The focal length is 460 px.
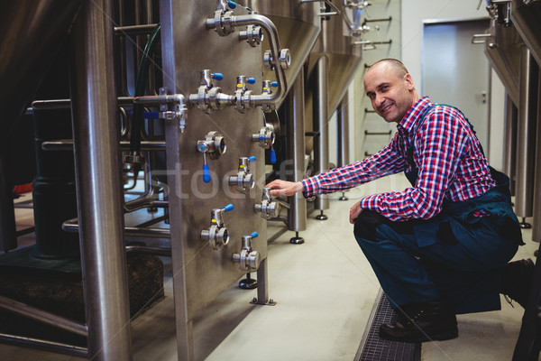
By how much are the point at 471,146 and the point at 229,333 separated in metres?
1.02

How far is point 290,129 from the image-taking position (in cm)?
283

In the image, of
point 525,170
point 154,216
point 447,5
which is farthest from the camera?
point 447,5

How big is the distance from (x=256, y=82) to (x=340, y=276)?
3.29 ft

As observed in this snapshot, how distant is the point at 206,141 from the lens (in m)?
1.29

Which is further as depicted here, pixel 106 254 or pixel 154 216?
pixel 154 216

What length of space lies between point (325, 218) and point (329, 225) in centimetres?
19

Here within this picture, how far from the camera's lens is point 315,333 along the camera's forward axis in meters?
1.59

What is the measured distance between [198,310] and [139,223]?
2.11 m

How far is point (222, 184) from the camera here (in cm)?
145

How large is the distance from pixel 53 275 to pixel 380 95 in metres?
1.29

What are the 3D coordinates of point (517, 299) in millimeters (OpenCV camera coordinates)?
(842, 405, 1581)

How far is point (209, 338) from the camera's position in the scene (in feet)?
5.19

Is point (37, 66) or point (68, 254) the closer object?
point (37, 66)

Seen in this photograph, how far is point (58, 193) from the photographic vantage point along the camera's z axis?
1.83 metres

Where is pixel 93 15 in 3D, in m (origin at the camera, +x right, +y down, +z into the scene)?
(-0.41, -0.38, 1.07)

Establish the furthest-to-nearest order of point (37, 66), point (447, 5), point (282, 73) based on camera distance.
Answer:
1. point (447, 5)
2. point (282, 73)
3. point (37, 66)

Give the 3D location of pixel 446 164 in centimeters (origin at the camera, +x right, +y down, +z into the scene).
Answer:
(52, -5, 138)

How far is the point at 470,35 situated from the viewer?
6008mm

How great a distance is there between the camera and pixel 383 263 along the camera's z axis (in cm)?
152

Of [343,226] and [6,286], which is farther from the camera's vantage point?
[343,226]

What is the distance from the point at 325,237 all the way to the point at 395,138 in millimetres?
1278

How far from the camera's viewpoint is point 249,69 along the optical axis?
1626 mm
